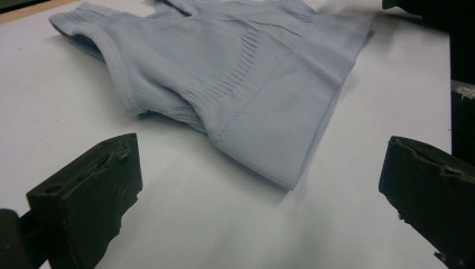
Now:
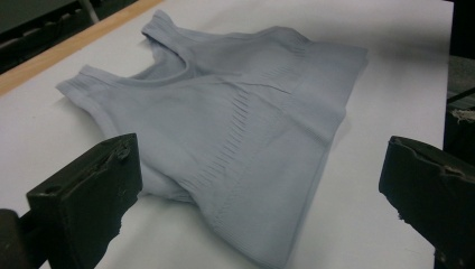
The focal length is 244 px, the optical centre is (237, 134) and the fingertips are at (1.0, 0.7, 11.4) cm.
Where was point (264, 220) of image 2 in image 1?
[273, 141]
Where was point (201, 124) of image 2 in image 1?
[207, 52]
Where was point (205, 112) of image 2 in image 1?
[213, 42]
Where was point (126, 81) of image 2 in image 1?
[128, 14]
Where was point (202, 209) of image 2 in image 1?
[205, 122]
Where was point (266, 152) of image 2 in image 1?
[274, 86]
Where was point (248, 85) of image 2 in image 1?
[258, 24]
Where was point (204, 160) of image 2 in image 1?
[210, 82]
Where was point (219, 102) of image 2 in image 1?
[227, 35]
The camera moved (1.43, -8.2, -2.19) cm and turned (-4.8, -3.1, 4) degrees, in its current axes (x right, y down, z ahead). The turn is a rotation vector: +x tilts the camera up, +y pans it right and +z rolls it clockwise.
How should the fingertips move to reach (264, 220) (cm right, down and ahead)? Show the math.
Match in image 1: (273, 141)
Lens distortion: small
Without the rotation = (273, 141) rotated by (4.8, 3.1, -4) degrees = (286, 117)
Shift in y = 117 - 220 = -103 px
Pixels from centre = 117 - 134 = -17 px
Depth = (focal length * move down - pixels from centre * move ahead) / shift = (244 * (-8.2) - (-17) * (-2.19)) / (-103) = (-2000.8 - 37.23) / (-103) = -2038.03 / (-103) = 19.8 cm
Right of the camera = (x - centre x) * depth / focal length = (264 - 237) * 19.8 / 244 = 2.2 cm
Down from the camera = (y - centre y) * depth / focal length = (220 - 134) * 19.8 / 244 = 7.0 cm
Offset = (right, down, depth) - fingertips = (2.2, 7.0, 19.8) - (1.0, 0.7, 11.4) = (1.2, 6.3, 8.4) cm
Between the fingers? no
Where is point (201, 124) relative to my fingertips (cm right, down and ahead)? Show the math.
Match in image 1: (207, 52)
Lens distortion: small
Without the rotation = (207, 52) rotated by (4.8, 3.1, -4) degrees = (213, 31)
Shift in y = 31 - 124 = -93 px
Pixels from centre = 31 - 134 = -103 px
Depth = (focal length * move down - pixels from centre * move ahead) / shift = (244 * (-8.2) - (-103) * (-2.19)) / (-93) = (-2000.8 - 225.57) / (-93) = -2226.37 / (-93) = 23.9 cm
Right of the camera = (x - centre x) * depth / focal length = (201 - 237) * 23.9 / 244 = -3.5 cm
Down from the camera = (y - centre y) * depth / focal length = (124 - 134) * 23.9 / 244 = -1.0 cm
Offset = (right, down, depth) - fingertips = (-3.5, -1.0, 23.9) - (1.0, 0.7, 11.4) = (-4.5, -1.7, 12.5) cm
Between the fingers? no
